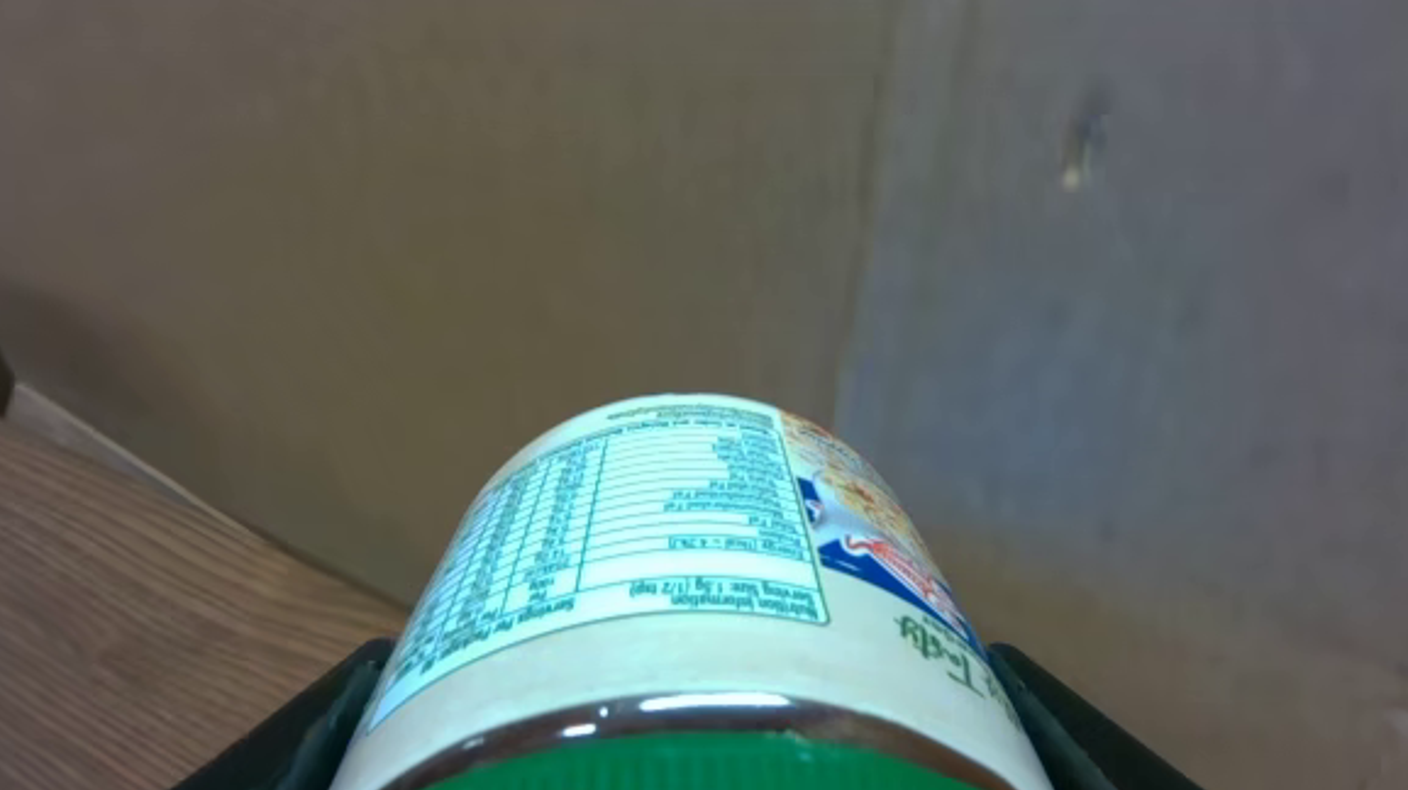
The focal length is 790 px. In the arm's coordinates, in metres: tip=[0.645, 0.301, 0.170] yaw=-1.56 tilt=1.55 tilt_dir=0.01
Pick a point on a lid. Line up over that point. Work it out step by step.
Lid: pixel (664, 783)
Spot straight below the gripper: (709, 682)
Error right in the image ~ -0.004 m
Error up in the image ~ -0.033 m
Image right, in the arm's axes = (cos(yaw), sin(yaw)) = (cos(-1.56), sin(-1.56)) = (0.011, -1.000)
Image up, in the arm's axes = (-sin(yaw), cos(yaw)) = (1.000, 0.011)
Move = error right * image right + error up * image up = -0.004 * (0.011, -1.000) + (-0.033) * (1.000, 0.011) = (-0.033, 0.004) m
New position = tip + move = (0.645, 0.301) + (-0.033, 0.004) = (0.612, 0.305) m
Length of the move = sqrt((-0.033)**2 + 0.004**2) = 0.033 m
Lined up before moving (within 0.02 m)? 0.033 >= 0.02, so no
